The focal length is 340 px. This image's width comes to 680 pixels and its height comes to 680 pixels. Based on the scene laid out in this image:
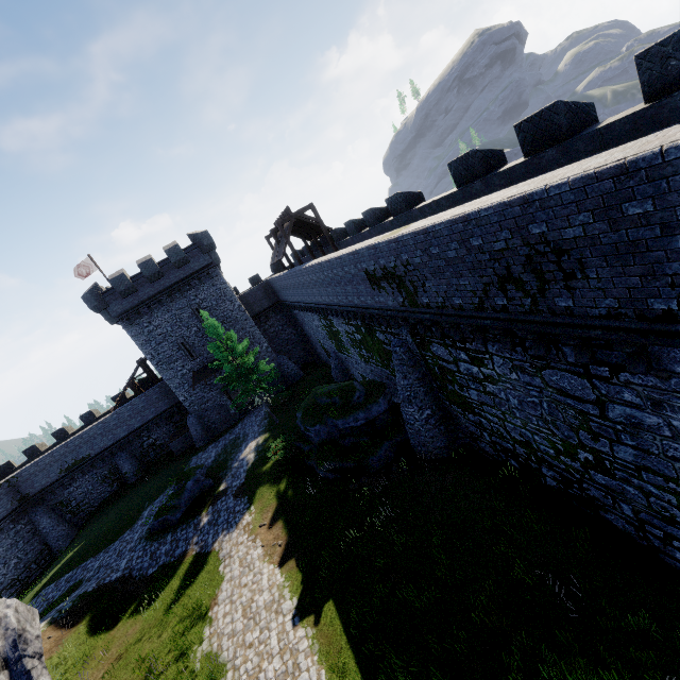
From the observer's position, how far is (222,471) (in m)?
25.8

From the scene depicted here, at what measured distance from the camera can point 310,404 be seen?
22.3 m

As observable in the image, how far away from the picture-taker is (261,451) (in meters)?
25.3

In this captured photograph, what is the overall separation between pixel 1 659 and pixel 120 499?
23.8 metres

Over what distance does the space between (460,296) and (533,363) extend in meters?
2.54

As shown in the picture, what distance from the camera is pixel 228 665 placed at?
1218 centimetres

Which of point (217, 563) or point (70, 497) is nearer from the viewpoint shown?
point (217, 563)

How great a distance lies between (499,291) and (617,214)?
9.61 feet

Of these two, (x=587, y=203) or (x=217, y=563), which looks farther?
(x=217, y=563)

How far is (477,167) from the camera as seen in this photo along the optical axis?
37.4 feet

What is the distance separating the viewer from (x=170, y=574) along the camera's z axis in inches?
721

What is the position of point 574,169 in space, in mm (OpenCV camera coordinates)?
(3642, -2651, 5285)

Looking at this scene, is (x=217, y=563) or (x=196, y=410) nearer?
(x=217, y=563)

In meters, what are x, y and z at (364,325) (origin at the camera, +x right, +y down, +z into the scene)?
(1.37, -0.79, 18.66)

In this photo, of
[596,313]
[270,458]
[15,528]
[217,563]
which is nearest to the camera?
[596,313]

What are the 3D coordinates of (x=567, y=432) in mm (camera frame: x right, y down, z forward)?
(6169, 2516, 9203)

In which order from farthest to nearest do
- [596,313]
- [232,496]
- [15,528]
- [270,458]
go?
[15,528] > [270,458] > [232,496] > [596,313]

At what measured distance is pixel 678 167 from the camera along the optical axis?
3.94 meters

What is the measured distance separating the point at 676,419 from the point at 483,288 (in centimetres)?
426

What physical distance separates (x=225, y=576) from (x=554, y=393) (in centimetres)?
1654

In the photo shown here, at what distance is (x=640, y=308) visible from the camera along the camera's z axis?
5215 millimetres

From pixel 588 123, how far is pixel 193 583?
23842 millimetres

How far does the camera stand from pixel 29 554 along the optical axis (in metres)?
31.5
